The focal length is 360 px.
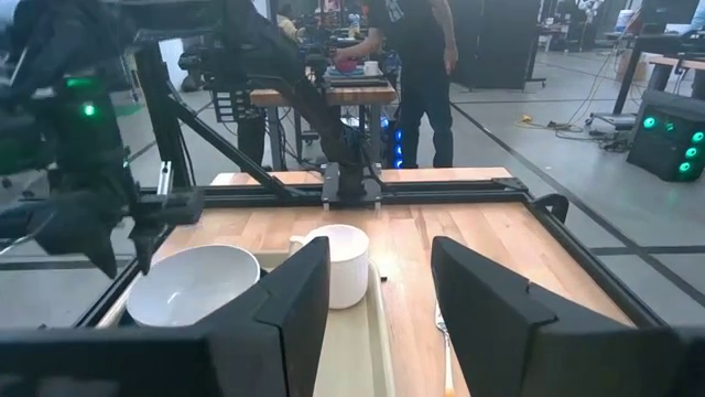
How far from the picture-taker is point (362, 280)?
1.607 feet

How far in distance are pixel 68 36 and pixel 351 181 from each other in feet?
1.734

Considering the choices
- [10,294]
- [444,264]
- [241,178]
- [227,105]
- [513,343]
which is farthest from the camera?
[227,105]

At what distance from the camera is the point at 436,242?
0.337ft

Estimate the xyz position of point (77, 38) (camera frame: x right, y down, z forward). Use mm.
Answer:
(-219, -127, 279)

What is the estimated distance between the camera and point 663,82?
3198 millimetres

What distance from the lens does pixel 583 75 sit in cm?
516.0

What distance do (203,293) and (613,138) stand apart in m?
4.397

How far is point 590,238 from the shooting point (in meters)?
2.181

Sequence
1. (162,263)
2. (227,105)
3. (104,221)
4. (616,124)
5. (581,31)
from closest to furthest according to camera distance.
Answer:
1. (104,221)
2. (162,263)
3. (227,105)
4. (616,124)
5. (581,31)

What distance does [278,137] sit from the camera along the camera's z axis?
7.338 feet

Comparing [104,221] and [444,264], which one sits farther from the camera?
[104,221]

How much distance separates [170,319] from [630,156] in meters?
4.087

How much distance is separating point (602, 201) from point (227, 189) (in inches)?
110.63

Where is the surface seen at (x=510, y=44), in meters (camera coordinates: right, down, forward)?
(2.212, -2.139, 4.917)

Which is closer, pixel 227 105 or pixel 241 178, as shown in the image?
pixel 241 178

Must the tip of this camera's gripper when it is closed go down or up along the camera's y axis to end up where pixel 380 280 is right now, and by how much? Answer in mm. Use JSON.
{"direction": "down", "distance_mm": 113}

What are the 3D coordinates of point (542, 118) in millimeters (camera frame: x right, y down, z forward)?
(2395, -996, 4434)

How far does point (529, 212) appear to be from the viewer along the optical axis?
2.437 ft

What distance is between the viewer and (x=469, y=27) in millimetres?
4944

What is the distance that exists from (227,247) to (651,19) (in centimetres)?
409.6

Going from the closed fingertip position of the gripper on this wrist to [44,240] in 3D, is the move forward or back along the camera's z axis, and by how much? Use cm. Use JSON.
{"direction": "forward", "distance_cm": 19.1}

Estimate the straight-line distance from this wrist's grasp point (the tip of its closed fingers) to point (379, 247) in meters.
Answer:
0.538

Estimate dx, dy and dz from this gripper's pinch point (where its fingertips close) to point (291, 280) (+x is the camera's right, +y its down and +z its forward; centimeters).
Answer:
(-2.3, -0.1, -3.5)

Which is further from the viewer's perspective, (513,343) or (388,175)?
(388,175)

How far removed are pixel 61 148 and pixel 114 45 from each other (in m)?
0.099

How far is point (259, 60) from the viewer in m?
0.465
